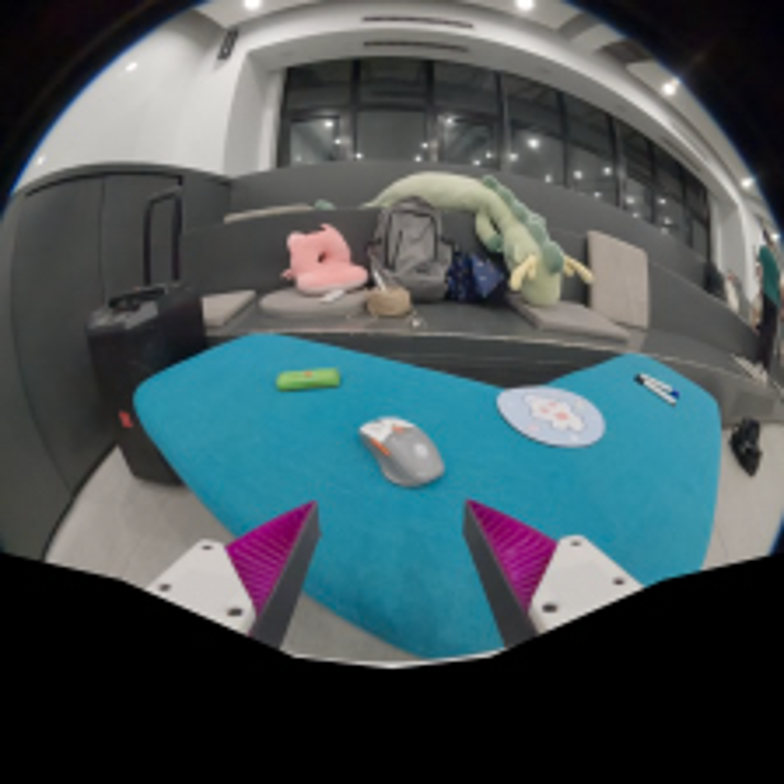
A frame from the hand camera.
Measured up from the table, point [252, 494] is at 0 millimeters.
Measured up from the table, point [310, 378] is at 21 millimeters.
